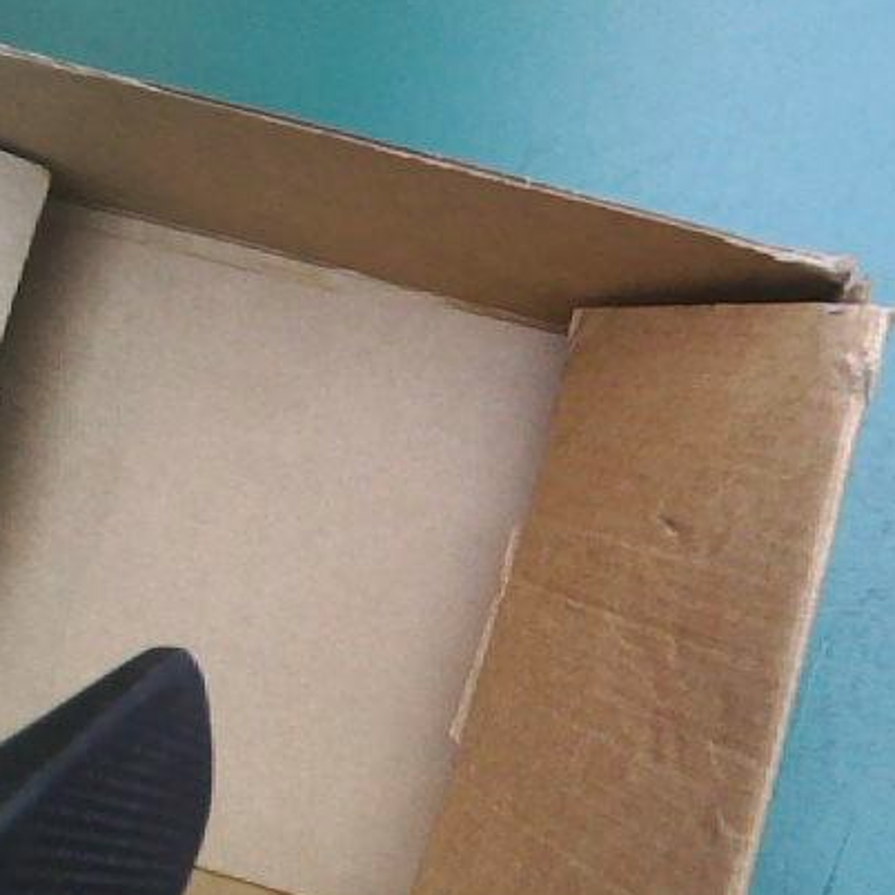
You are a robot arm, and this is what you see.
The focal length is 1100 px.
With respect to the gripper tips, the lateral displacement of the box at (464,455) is 3.7 centimeters left.
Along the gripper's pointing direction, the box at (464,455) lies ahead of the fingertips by 20.0 centimeters.
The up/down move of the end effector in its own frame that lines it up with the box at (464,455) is 4.6 centimeters down.
